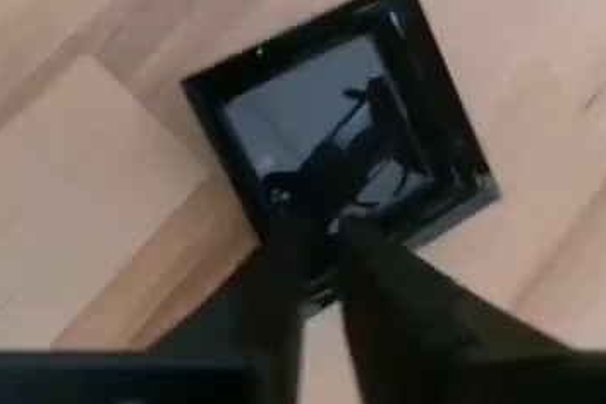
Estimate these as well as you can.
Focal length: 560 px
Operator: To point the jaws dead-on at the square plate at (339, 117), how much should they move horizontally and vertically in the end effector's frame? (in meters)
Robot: Right by 0.005 metres and up by 0.017 metres.
